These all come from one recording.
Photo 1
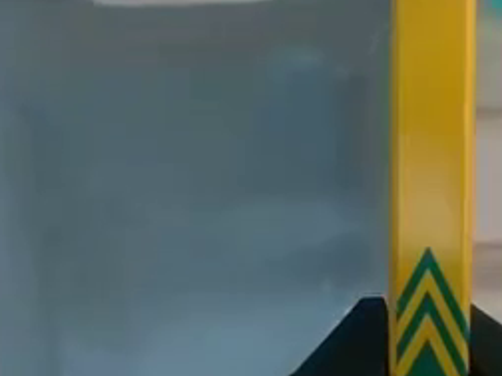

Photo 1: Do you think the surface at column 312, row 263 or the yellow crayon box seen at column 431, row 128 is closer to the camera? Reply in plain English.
Of the two, the surface at column 312, row 263 and the yellow crayon box seen at column 431, row 128, the one nearest the camera is the yellow crayon box seen at column 431, row 128.
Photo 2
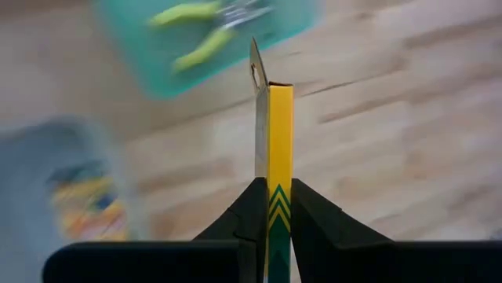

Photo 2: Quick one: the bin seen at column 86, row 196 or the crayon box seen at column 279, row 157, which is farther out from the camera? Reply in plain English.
Of the two, the crayon box seen at column 279, row 157 and the bin seen at column 86, row 196, the farther is the bin.
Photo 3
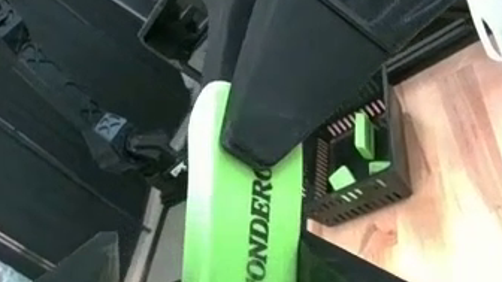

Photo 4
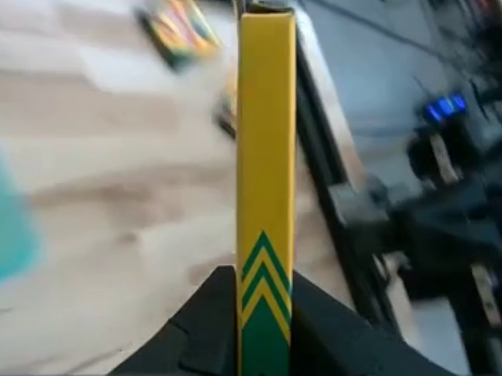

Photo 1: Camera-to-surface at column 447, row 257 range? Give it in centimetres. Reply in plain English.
Along the camera's viewing axis, the surface at column 447, row 257 is 7.2 centimetres out.
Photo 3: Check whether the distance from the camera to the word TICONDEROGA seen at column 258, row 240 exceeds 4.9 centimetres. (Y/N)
Y
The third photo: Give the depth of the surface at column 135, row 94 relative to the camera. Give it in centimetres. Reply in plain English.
The surface at column 135, row 94 has a depth from the camera of 298.5 centimetres.
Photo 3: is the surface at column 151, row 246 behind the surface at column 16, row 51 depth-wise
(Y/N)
Y
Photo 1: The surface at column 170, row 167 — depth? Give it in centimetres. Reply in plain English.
By my estimate, the surface at column 170, row 167 is 26.0 centimetres from the camera.
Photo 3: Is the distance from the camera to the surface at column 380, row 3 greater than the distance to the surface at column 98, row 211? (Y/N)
N
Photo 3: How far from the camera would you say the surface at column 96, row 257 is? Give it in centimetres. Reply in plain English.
The distance between the lens and the surface at column 96, row 257 is 8.6 centimetres.
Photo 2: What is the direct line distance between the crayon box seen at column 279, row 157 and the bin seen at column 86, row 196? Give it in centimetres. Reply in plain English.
Measured point to point, the crayon box seen at column 279, row 157 and the bin seen at column 86, row 196 are 28.6 centimetres apart.
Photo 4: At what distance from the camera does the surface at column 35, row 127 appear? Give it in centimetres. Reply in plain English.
Relative to the camera, the surface at column 35, row 127 sits at a depth of 32.9 centimetres.
